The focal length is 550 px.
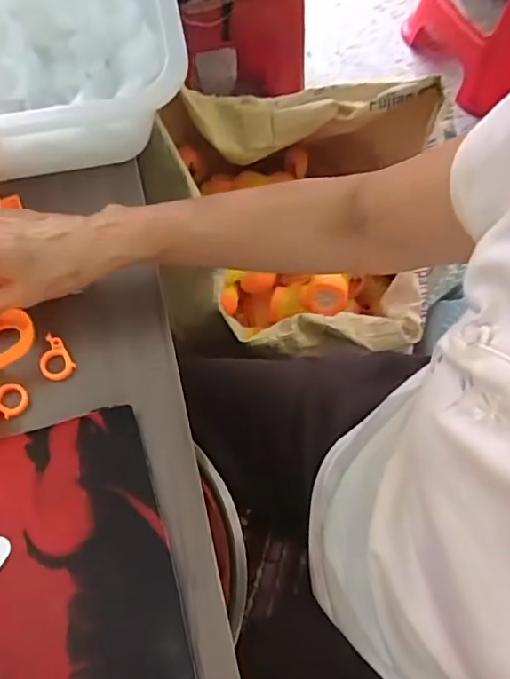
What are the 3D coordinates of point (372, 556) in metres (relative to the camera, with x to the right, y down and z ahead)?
(0.081, 0.159, 0.386)

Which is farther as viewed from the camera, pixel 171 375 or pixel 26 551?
pixel 171 375

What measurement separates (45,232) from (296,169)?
2.350 ft

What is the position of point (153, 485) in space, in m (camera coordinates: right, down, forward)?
(-0.075, 0.107, 0.378)

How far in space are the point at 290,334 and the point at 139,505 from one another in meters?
0.356

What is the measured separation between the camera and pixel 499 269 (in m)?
0.281

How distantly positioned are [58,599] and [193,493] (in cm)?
11.5

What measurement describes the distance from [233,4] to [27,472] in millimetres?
927

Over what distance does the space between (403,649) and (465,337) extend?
230 millimetres

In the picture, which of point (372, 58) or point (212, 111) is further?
point (372, 58)

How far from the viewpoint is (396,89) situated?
2.691 feet

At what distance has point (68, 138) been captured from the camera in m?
0.435

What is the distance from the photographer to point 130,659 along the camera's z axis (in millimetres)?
324

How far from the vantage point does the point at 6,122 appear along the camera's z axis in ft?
1.312

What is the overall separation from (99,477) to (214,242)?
0.186 m

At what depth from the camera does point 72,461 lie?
378mm

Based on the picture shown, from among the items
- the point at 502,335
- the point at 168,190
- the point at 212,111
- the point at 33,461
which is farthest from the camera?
the point at 212,111

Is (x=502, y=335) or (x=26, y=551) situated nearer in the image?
(x=502, y=335)

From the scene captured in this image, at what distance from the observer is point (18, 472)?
372 mm

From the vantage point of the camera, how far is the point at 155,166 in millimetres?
682

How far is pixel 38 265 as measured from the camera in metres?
0.375

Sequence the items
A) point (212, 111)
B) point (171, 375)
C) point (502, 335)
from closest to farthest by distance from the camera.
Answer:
1. point (502, 335)
2. point (171, 375)
3. point (212, 111)

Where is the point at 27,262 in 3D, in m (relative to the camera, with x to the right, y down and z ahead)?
(-0.158, -0.049, 0.373)
